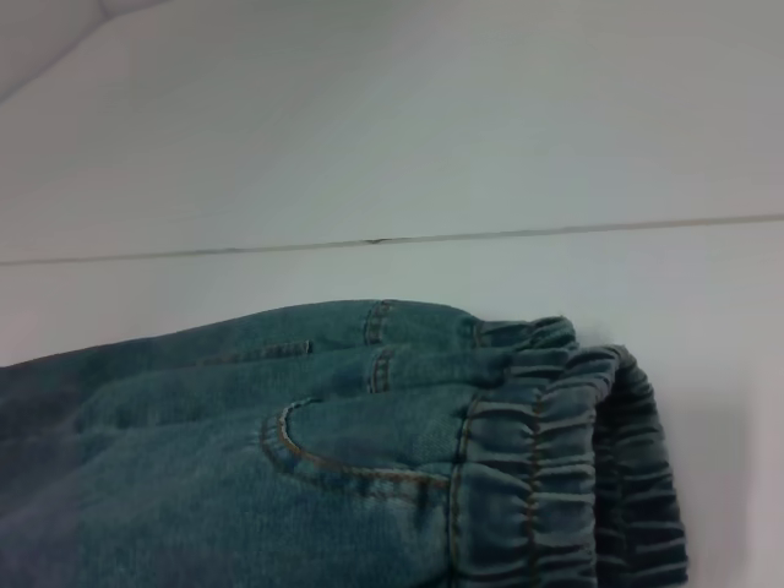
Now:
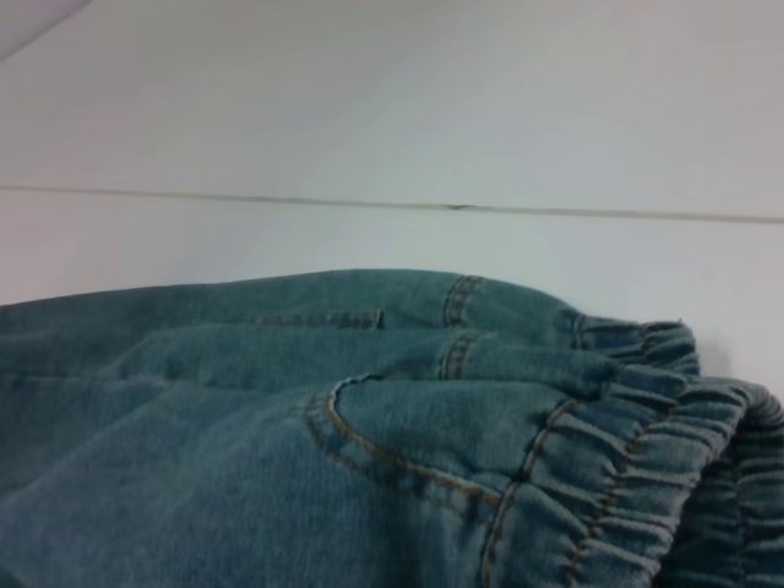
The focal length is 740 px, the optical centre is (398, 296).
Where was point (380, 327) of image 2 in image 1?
[309, 354]
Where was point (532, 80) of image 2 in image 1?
[437, 118]
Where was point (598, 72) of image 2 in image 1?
[494, 106]
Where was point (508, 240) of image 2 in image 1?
[422, 265]
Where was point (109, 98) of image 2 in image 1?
[49, 174]
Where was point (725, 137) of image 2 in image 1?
[603, 154]
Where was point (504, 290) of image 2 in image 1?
[414, 309]
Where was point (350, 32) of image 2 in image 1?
[272, 89]
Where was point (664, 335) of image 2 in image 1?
[548, 329]
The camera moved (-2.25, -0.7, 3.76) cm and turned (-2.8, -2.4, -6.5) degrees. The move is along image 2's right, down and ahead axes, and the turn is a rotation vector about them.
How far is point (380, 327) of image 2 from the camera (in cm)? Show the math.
In image 1: (309, 354)
Lens distortion: small
Corrected for the turn = (309, 354) rotated by (2.8, 2.4, 6.5) degrees = (337, 309)
Shift in x = 337 - 380 = -43 px
Pixels from centre = 337 - 398 = -61 px
Depth = (focal length · move right - pixels from centre · move ahead) / shift = (740 · (-2.25) - (-61) · 3.76) / (-43) = (-1665 - (-229.36)) / (-43) = -1435.64 / (-43) = 33.4 cm
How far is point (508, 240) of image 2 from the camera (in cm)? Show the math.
In image 1: (422, 265)
Lens distortion: small
Corrected for the turn = (422, 265) rotated by (2.8, 2.4, 6.5) degrees = (459, 233)
Shift in x = 459 - 508 = -49 px
Pixels from centre = 459 - 398 = 61 px
Depth = (focal length · move right - pixels from centre · move ahead) / shift = (740 · (-2.25) - 61 · 3.76) / (-49) = (-1665 - 229.36) / (-49) = -1894.36 / (-49) = 38.7 cm
